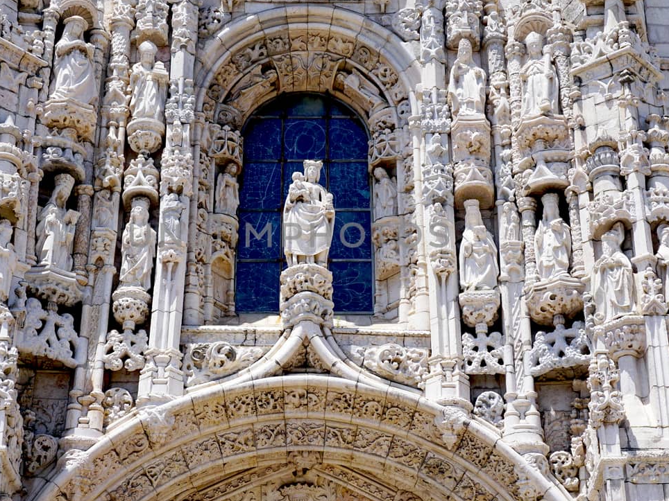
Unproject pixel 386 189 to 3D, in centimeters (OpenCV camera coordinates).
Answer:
(54, -64, 1608)

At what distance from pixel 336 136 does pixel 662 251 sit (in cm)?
412

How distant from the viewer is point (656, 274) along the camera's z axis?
14261 millimetres

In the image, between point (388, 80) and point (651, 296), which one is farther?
point (388, 80)

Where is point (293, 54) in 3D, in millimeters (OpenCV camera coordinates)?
(-458, -2180, 16874)

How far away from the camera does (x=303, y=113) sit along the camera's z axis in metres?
17.0

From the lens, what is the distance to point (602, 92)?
50.5 ft

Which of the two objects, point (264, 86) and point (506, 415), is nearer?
point (506, 415)

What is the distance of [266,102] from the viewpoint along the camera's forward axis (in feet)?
55.8

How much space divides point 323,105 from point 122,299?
3.74m

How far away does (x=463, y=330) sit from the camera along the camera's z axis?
14.8 meters

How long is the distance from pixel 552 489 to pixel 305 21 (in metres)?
6.00

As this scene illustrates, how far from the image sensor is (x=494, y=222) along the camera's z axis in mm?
15400

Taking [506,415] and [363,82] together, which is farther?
[363,82]

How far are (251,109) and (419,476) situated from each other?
4.75 metres

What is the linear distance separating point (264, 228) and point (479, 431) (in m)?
3.52

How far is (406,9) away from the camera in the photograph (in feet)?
54.4

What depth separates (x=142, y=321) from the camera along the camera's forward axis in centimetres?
1461

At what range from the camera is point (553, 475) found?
14.0m

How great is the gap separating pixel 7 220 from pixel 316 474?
387 centimetres

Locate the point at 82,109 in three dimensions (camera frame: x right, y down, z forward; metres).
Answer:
(-2.55, -1.42, 15.31)
